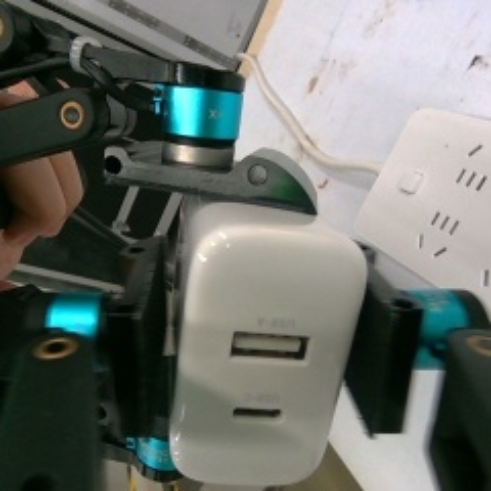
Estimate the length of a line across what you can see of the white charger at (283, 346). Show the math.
True size ≈ 2.1 cm
Endpoints: (178, 341), (346, 349)
Size in the image = sqrt((346 - 178)^2 + (349 - 341)^2) = 168 px
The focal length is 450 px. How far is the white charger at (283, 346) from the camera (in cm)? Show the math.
Distance from the camera = focal length * true size / size in the image = 450 * 2.1 / 168 = 5.6 cm
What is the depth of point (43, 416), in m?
0.07
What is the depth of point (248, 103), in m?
0.53
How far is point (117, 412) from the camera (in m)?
0.09
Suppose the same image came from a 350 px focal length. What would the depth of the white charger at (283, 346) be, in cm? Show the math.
Distance from the camera = focal length * true size / size in the image = 350 * 2.1 / 168 = 4.4 cm
